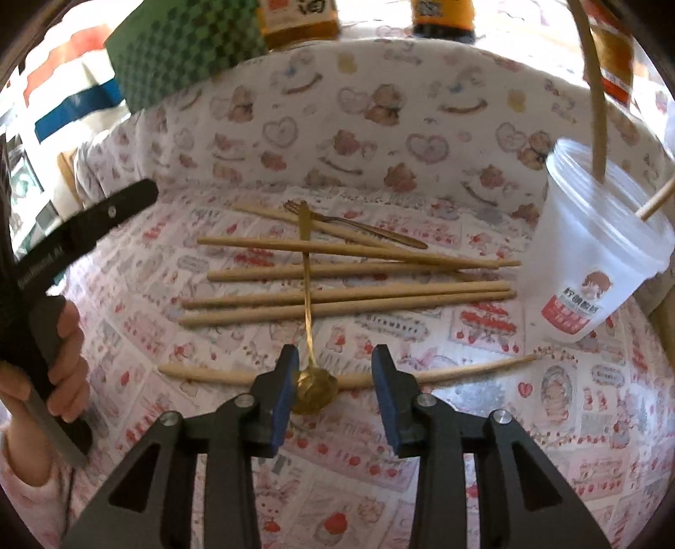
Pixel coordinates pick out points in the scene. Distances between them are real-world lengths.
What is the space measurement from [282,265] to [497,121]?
0.673ft

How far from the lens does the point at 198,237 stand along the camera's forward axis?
0.729ft

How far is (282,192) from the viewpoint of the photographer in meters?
0.257

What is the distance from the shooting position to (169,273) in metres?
0.204

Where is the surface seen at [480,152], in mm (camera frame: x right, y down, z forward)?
(119, -109, 168)

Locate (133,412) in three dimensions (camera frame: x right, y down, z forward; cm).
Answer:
(-14.2, 9.0, 12.3)

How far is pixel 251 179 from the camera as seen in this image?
0.273 meters

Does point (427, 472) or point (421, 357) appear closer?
point (427, 472)

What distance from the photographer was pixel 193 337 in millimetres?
159

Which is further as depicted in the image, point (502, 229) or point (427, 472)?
point (502, 229)

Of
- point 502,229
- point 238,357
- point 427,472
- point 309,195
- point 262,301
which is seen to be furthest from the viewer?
point 309,195

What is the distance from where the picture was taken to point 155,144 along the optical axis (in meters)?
0.249

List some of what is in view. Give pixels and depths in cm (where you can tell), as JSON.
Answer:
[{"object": "gold spoon", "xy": [314, 389], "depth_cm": 11.2}, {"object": "plastic cup", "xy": [599, 254]}, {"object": "gold fork", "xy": [359, 226], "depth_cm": 20.5}, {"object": "chopsticks", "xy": [346, 296], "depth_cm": 16.0}]

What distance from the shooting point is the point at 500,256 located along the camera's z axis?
0.172 meters

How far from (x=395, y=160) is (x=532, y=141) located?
0.125 m

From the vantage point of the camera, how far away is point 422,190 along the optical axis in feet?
0.725

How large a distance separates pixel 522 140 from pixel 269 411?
0.789 ft

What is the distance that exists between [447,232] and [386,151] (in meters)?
0.088
